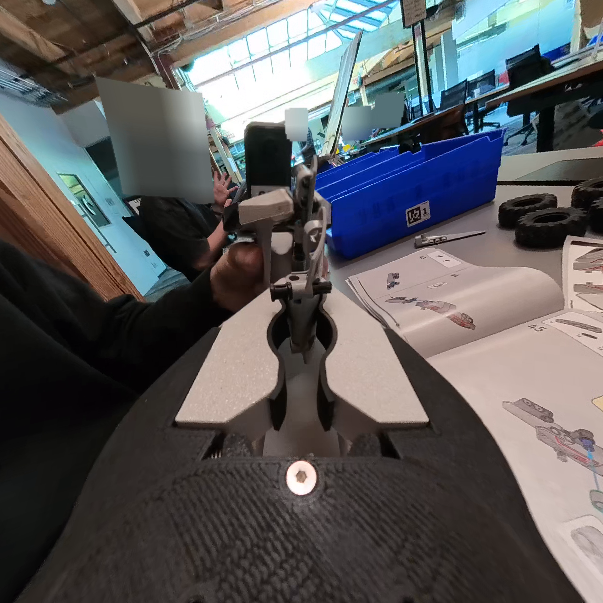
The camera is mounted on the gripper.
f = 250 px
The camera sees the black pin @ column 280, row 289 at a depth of 10 cm.
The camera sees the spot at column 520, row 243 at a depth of 29 cm.
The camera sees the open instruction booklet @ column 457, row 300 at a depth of 22 cm.
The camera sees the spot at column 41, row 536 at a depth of 17 cm.
